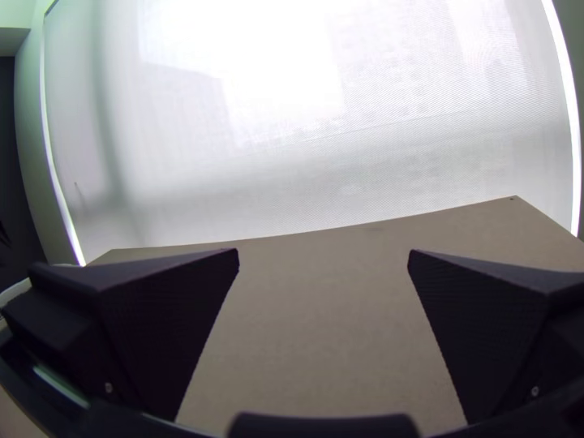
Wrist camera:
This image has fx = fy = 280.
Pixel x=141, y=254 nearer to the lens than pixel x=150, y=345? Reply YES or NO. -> NO.
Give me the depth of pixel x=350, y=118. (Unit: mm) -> 573 mm.
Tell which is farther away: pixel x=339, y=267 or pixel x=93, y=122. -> Pixel x=93, y=122.
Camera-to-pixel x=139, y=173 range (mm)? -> 782 mm.
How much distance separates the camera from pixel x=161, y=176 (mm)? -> 760 mm.
